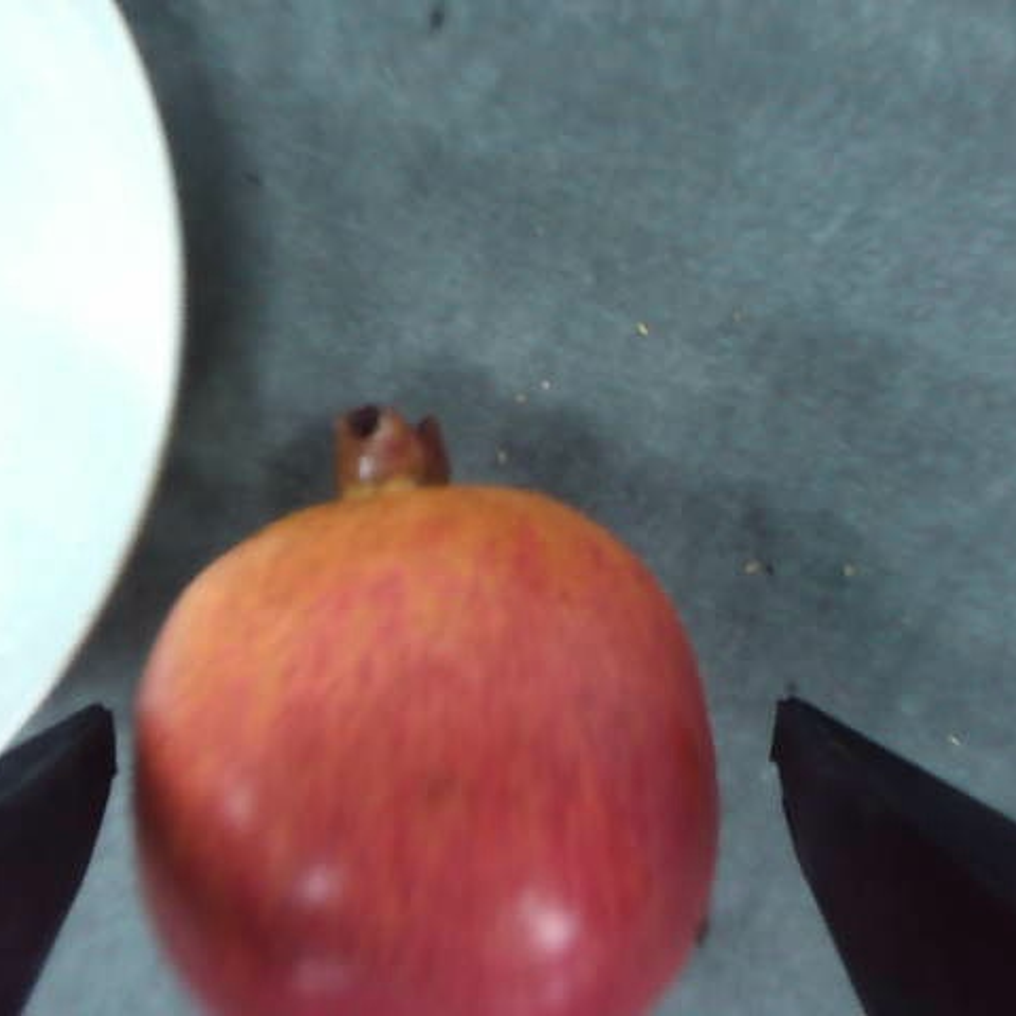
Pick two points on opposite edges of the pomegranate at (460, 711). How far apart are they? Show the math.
Real span ~ 6.6 cm
Edges: (136, 711), (705, 711)
Span in the image = 705 - 136 = 569 px
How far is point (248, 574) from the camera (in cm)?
11.0
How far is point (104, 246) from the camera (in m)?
0.159
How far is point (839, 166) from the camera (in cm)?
16.7
